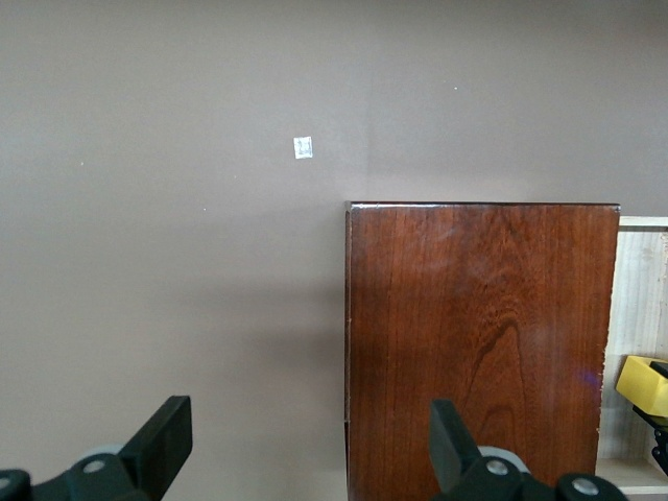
The yellow block at (x=646, y=383) has a depth from the camera of 18.2 inches.
The vector from the yellow block at (x=646, y=383) to the spot at (x=268, y=339) has a length of 18.9 inches.
The distance from the camera to the spot at (x=419, y=80) is 22.0 inches.
The distance between the lens and the spot at (x=172, y=337) is 23.7 inches.
The distance from the camera to the spot at (x=265, y=324) is 23.7 inches.
The depth of the spot at (x=319, y=483) is 25.1 inches.
Along the camera's viewing axis, the spot at (x=268, y=339) is 23.8 inches out.
